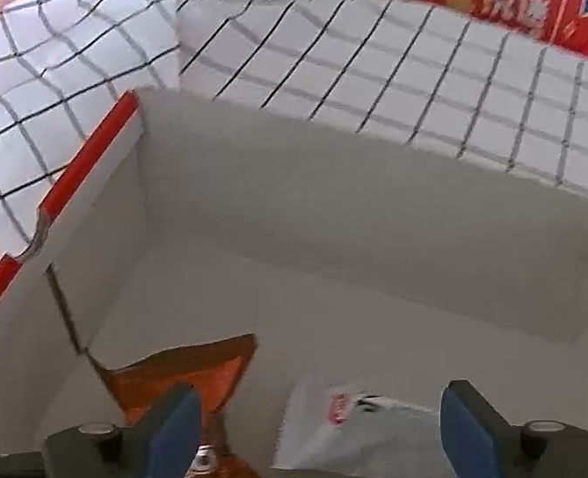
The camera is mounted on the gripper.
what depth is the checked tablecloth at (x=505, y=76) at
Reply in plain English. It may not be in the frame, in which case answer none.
Roughly 21.1 in.
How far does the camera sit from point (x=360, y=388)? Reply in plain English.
13.4 in or so.
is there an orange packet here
Yes
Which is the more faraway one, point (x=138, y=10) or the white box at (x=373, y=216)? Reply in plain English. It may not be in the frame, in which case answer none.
Point (x=138, y=10), by depth.
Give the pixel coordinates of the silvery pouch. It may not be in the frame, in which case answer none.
(x=373, y=436)
